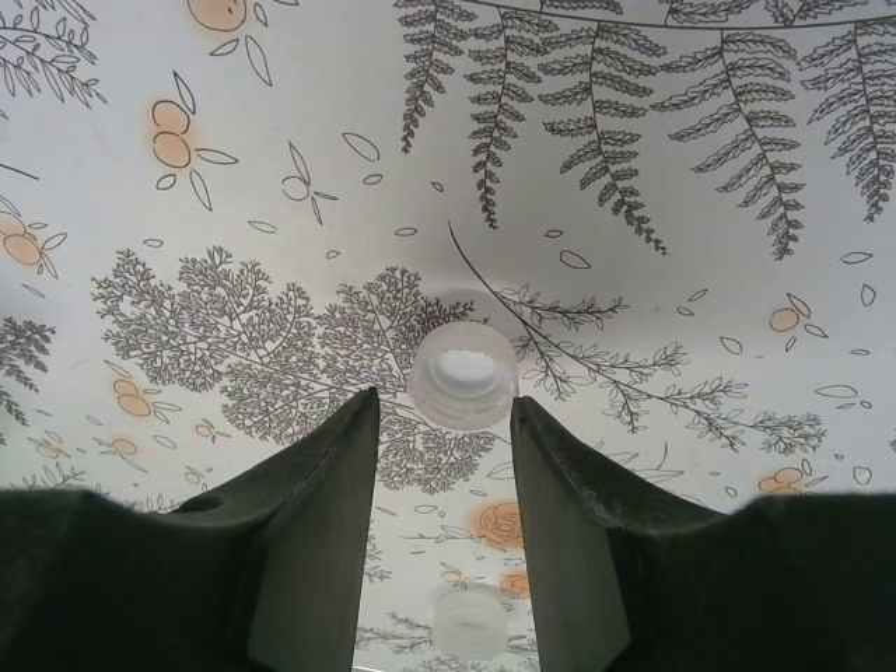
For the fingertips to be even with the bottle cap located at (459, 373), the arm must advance 0.01 metres.
